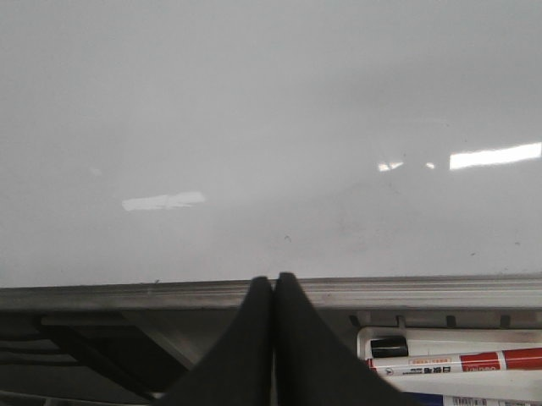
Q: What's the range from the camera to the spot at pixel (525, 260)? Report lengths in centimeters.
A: 21.6 centimeters
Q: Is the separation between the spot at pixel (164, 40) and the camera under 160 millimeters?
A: Nope
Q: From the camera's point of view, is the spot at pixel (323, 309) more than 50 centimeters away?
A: Nope
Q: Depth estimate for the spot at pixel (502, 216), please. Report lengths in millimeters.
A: 217 millimeters
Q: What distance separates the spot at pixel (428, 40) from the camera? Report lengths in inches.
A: 8.5 inches
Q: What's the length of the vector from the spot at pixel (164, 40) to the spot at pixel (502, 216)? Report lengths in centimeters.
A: 22.5 centimeters
